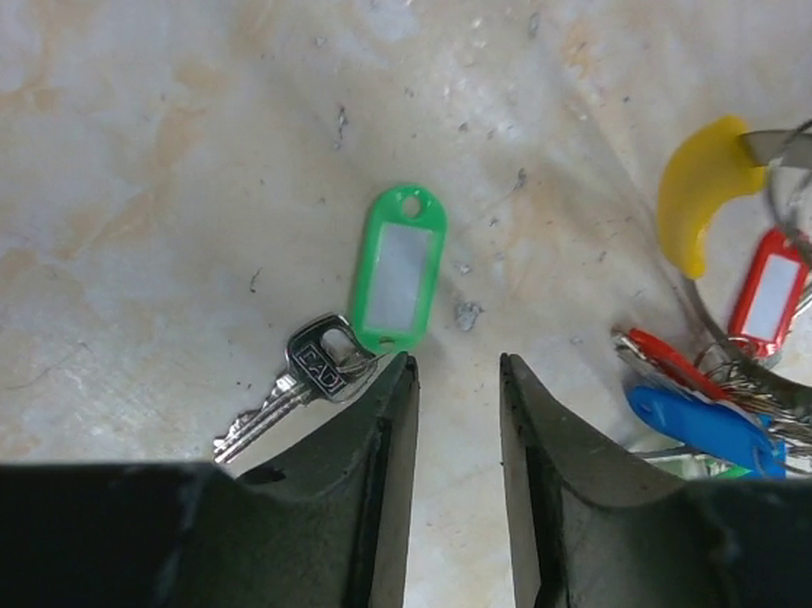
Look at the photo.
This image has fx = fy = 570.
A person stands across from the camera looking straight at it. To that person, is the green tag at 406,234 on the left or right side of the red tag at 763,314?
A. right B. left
A.
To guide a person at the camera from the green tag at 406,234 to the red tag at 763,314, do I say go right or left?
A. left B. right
B.
